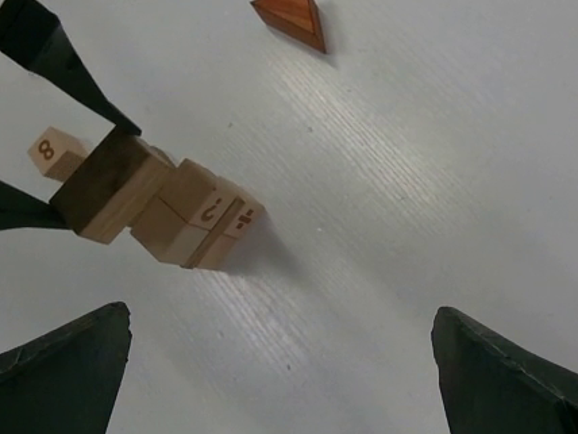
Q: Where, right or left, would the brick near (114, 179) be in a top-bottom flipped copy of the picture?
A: Left.
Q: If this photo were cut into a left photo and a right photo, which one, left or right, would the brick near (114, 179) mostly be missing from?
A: Right.
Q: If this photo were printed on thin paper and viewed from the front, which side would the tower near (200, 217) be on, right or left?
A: Left.
